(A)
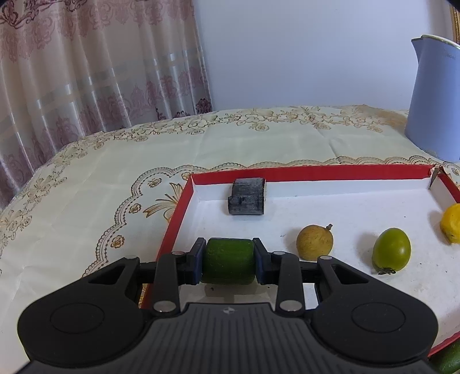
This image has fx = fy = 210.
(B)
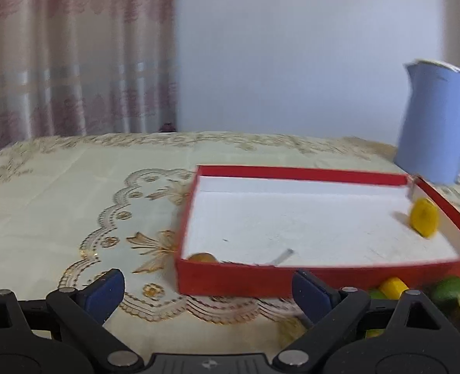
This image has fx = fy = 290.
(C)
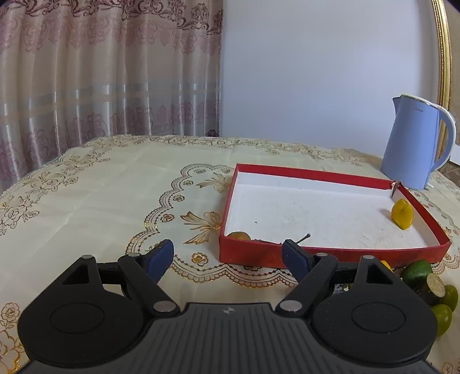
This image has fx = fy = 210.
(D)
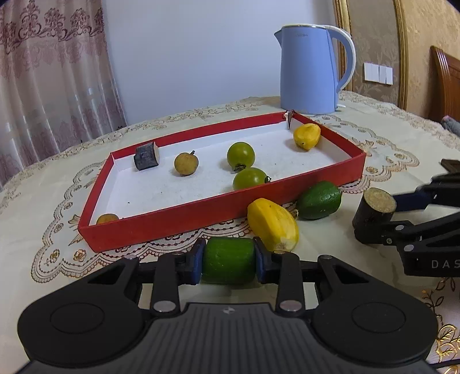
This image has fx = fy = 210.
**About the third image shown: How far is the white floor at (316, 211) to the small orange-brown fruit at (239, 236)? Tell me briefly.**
~14.5 centimetres

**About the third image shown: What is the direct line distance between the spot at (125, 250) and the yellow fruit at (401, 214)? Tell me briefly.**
38.2 centimetres

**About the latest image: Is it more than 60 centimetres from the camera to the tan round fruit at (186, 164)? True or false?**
False.

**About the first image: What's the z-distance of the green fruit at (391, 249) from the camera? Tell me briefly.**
Roughly 12.5 centimetres from the viewpoint.

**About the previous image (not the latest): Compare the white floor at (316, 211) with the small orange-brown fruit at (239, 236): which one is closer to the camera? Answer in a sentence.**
That's the small orange-brown fruit.

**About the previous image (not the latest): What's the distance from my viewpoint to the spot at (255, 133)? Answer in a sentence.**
The depth is 127.9 centimetres.

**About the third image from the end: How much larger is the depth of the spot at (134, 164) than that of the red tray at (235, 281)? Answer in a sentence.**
It's 25.7 centimetres deeper.

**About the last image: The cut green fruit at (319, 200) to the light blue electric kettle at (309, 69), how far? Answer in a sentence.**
I'd say 40.1 centimetres.

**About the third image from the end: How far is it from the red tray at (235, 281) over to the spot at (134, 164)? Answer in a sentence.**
That's roughly 31.9 centimetres.

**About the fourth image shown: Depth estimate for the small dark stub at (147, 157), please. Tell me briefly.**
Maybe 29.3 centimetres.

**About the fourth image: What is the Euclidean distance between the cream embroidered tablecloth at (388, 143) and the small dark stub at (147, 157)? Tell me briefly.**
Around 41.7 centimetres, point to point.

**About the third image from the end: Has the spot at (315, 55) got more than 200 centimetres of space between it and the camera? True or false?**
False.

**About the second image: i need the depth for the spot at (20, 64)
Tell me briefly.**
Roughly 62.6 centimetres from the viewpoint.

